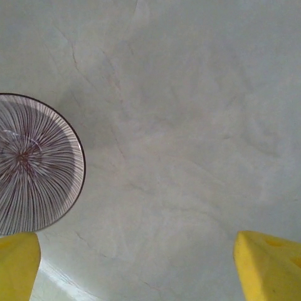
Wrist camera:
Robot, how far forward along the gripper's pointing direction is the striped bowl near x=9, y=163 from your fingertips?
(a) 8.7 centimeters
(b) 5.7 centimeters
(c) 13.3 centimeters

(c) 13.3 centimeters

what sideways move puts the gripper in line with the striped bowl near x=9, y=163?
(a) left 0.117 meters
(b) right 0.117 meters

(a) left 0.117 meters

